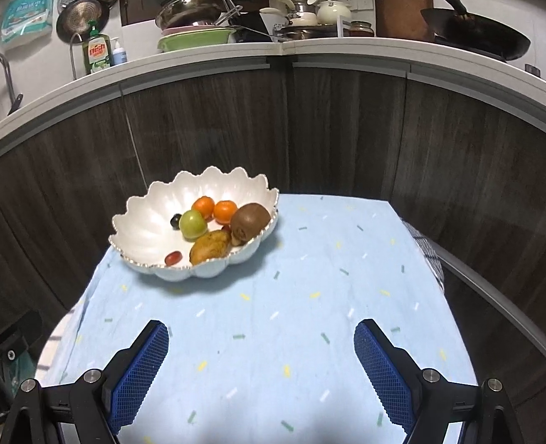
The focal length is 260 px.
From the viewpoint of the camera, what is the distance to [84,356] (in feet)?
0.77

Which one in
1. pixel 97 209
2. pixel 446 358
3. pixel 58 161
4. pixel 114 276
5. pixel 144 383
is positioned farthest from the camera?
pixel 97 209

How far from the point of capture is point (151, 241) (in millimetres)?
416

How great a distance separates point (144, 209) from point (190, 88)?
0.32m

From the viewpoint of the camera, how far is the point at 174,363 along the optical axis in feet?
0.81

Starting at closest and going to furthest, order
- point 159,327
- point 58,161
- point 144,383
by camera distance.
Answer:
point 144,383 → point 159,327 → point 58,161

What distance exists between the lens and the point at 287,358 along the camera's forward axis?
0.25 metres

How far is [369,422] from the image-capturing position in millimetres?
179

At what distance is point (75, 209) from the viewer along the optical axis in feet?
1.62

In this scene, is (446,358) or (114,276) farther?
(114,276)

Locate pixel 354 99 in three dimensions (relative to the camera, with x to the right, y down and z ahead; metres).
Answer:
(0.182, -0.276, 0.507)

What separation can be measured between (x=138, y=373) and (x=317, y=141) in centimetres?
67.9

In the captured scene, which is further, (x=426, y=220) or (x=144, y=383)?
(x=426, y=220)

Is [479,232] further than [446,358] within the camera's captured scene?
Yes

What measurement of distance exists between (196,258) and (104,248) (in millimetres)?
429

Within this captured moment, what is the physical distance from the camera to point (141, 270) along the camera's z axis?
314 mm

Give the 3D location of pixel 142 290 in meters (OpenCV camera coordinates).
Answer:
(-0.193, 0.098, 0.334)

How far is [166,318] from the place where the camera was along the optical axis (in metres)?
0.30

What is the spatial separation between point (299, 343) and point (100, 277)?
1.096ft

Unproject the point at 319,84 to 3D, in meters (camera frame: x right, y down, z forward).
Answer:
(0.119, -0.347, 0.571)

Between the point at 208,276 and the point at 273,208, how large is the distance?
0.462ft

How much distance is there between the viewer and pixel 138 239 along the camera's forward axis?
1.314ft

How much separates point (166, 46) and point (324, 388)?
1.04 meters
